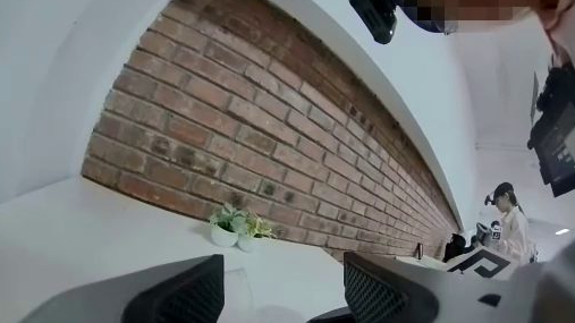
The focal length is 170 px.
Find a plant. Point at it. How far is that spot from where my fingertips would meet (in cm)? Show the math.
Where the fingertips would meet: pixel (295, 251), depth: about 11.0 cm
Plant: pixel (231, 219), depth: about 35.5 cm
Forward = object depth - fingertip depth = 35.5 - 11.0 = 24.5 cm
Right of the fingertips: about -12.1 cm
Down from the fingertips: about 4.8 cm
Distance = sqrt(forward^2 + right^2 + down^2) = sqrt(24.5^2 + (-12.1)^2 + 4.8^2) = 27.7 cm
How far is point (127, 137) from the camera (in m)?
0.325
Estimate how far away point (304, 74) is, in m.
0.525
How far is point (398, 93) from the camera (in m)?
0.552
